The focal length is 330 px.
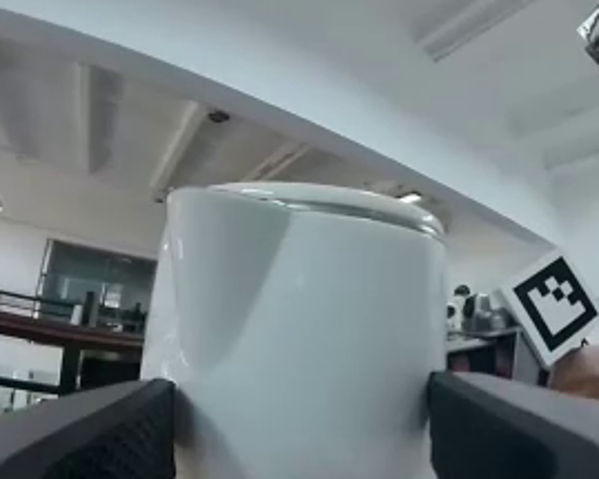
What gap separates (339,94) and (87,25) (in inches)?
54.49

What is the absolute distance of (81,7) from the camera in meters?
1.134

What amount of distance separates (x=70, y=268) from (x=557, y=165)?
7988 millimetres

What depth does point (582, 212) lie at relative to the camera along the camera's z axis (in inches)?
133.99

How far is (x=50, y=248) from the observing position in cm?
541.7

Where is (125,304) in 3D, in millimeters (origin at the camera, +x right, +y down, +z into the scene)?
(-3404, 1302, 6136)

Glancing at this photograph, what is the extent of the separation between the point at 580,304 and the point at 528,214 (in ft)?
12.003

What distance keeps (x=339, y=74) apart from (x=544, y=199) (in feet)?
10.266

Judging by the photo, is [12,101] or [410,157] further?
[12,101]

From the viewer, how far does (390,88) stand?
2206mm

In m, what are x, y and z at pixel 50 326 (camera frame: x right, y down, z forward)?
(-0.869, 0.315, 1.003)

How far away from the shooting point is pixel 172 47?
1355mm

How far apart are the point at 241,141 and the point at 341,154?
3002mm

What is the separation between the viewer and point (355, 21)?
2118 mm

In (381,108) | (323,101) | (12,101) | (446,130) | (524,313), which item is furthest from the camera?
(12,101)

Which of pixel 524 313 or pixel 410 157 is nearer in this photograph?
pixel 524 313

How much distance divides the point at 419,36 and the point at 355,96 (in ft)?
4.100

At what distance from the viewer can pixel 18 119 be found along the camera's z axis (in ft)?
13.141

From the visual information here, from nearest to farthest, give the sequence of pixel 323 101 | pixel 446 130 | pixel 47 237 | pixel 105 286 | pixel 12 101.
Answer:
pixel 323 101 < pixel 446 130 < pixel 12 101 < pixel 47 237 < pixel 105 286

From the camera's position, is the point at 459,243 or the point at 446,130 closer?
the point at 446,130

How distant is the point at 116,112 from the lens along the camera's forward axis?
4143 mm

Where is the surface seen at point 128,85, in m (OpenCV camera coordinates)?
(-2.118, -1.878, 3.617)

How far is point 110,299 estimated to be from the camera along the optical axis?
5.977m
